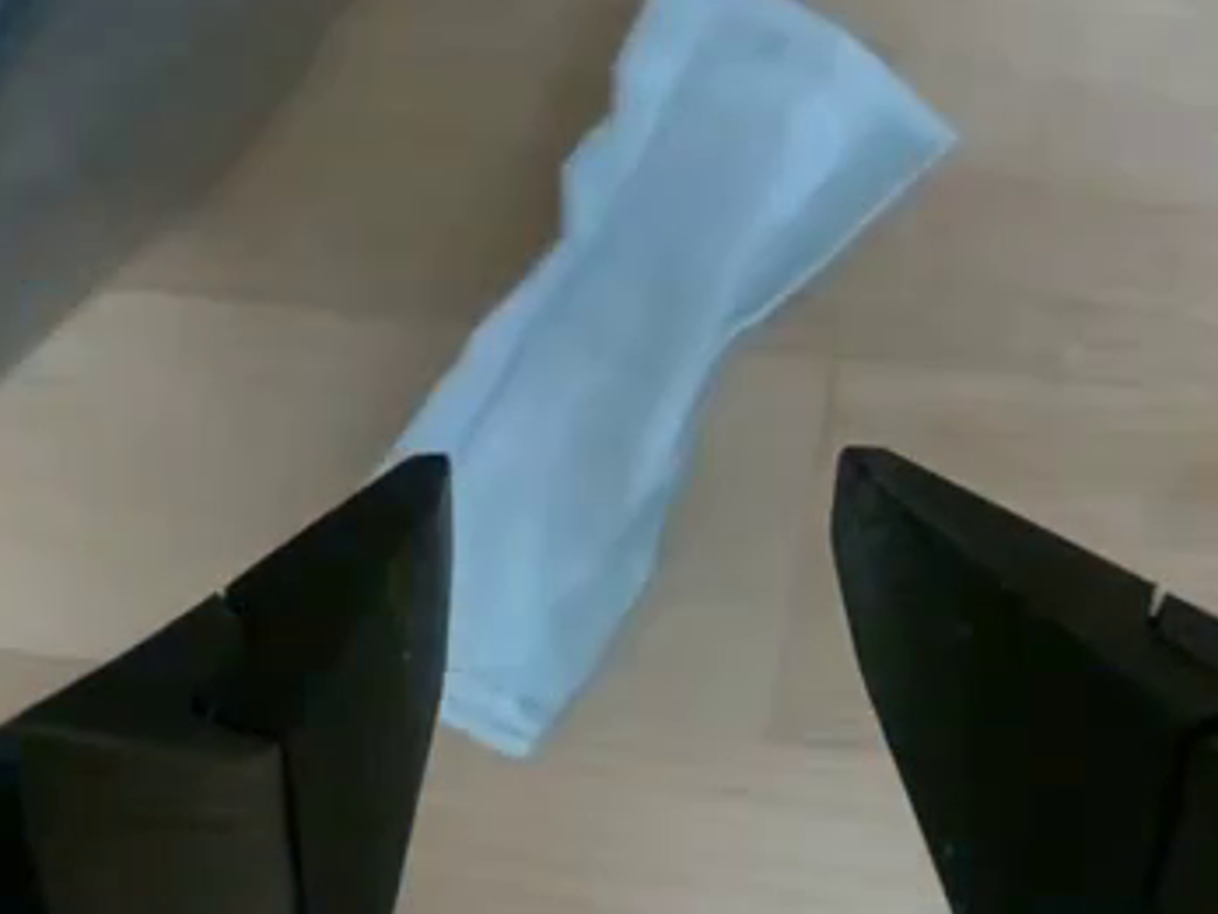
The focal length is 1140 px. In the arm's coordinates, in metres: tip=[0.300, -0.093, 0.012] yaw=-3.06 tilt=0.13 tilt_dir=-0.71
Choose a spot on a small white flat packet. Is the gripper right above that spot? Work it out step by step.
Small white flat packet: at (670, 379)
Spot straight below the gripper: (638, 437)
Gap right in the picture: about 0.003 m
Gap up in the picture: about 0.007 m
Picture right, in the arm's axes = (cos(yaw), sin(yaw)) = (cos(-3.06), sin(-3.06)) = (-0.997, -0.082)
Picture up, in the arm's axes = (-sin(yaw), cos(yaw)) = (0.082, -0.997)
Move = gap right * picture right + gap up * picture up = 0.003 * (-0.997, -0.082) + 0.007 * (0.082, -0.997) = (-0.002, -0.007) m
Goal = tip + move = (0.300, -0.093) + (-0.002, -0.007) = (0.298, -0.100) m
Length of the move = sqrt((-0.002)^2 + (-0.007)^2) = 0.007 m
Lined up (within 0.02 m)? 0.007 < 0.02, so yes
